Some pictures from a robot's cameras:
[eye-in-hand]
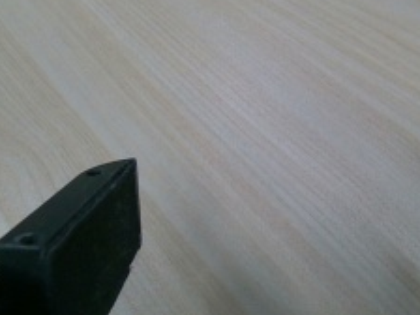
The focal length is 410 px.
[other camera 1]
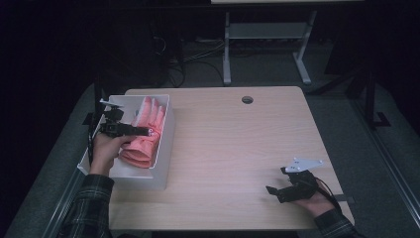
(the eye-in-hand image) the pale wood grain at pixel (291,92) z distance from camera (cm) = 15.0
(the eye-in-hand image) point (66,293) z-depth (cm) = 6.9
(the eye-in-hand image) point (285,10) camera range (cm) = 16.9
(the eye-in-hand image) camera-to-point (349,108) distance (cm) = 14.3
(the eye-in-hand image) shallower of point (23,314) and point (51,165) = point (23,314)
